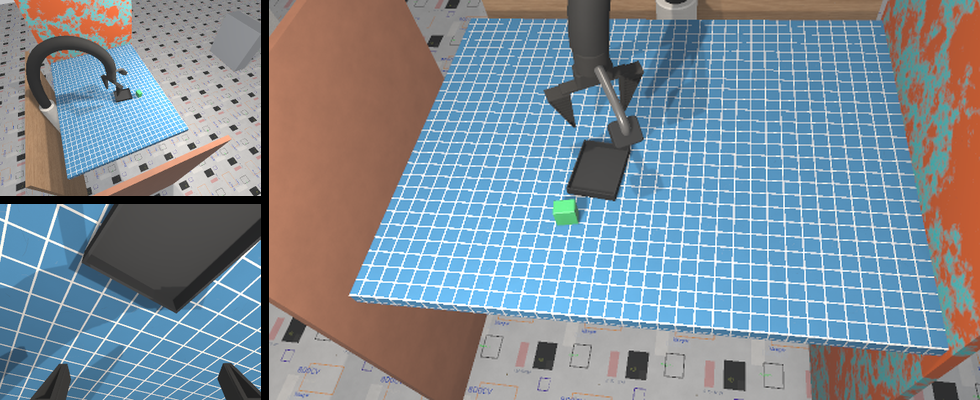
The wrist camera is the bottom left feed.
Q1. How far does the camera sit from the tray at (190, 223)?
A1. Maybe 13.2 cm.

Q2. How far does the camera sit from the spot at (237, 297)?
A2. Maybe 18.1 cm.

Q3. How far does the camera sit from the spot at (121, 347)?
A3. Maybe 21.9 cm.

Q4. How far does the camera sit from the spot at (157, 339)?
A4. Maybe 21.4 cm.

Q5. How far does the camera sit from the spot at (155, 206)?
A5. Maybe 12.4 cm.

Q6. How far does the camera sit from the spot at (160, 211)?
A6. Maybe 12.6 cm.

